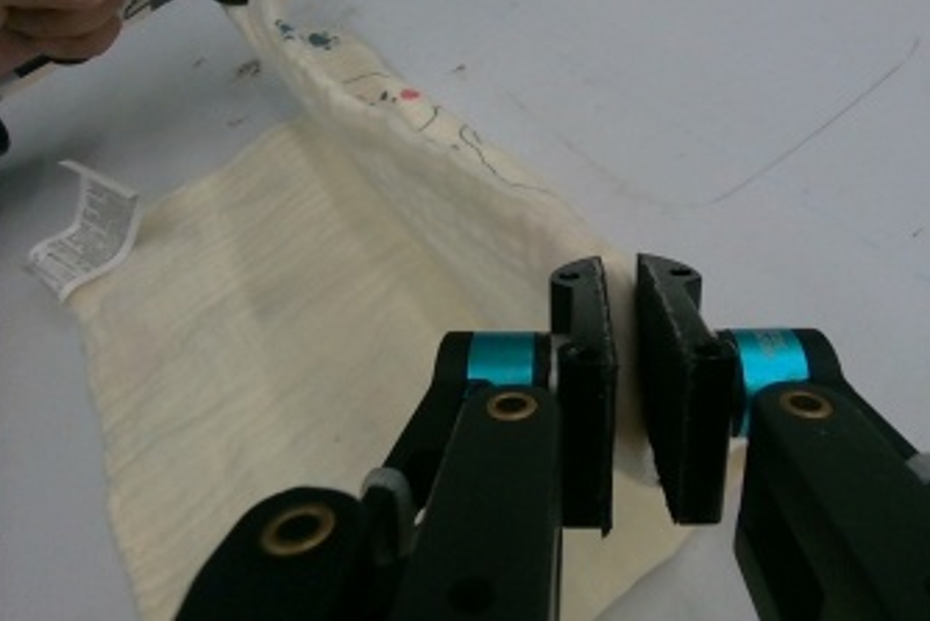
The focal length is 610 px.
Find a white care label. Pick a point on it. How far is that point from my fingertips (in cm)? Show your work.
Where the fingertips would meet: pixel (603, 321), depth ≈ 11.2 cm
White care label: pixel (71, 257), depth ≈ 29.7 cm
Forward = object depth - fingertip depth = 29.7 - 11.2 = 18.5 cm
Right of the fingertips ≈ -24.9 cm
Down from the fingertips ≈ -2.1 cm
Straight-line distance = sqrt(forward^2 + right^2 + down^2) = sqrt(18.5^2 + (-24.9)^2 + (-2.1)^2) = 31.1 cm
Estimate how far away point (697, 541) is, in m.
0.16
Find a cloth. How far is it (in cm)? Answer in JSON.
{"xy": [374, 238], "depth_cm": 25.5}
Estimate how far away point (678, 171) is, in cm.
23.5
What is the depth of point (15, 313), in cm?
29.2
